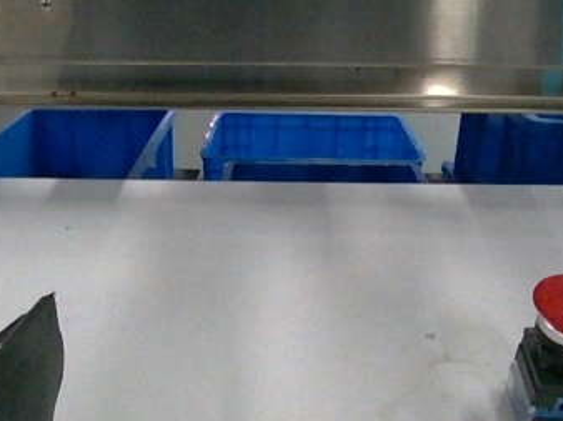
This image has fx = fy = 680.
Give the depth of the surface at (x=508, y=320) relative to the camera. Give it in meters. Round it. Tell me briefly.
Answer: The estimated depth of the surface at (x=508, y=320) from the camera is 0.40 meters.
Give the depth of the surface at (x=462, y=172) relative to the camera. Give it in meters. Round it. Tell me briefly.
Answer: Seen from the camera, the surface at (x=462, y=172) lies at a depth of 1.00 meters.
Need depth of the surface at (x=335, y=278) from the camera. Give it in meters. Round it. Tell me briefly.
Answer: Along the camera's viewing axis, the surface at (x=335, y=278) is 0.43 meters out.
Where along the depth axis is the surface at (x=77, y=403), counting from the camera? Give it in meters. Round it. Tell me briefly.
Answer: The surface at (x=77, y=403) appears at a camera distance of 0.34 meters.
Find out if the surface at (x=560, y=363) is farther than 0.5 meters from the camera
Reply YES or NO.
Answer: NO
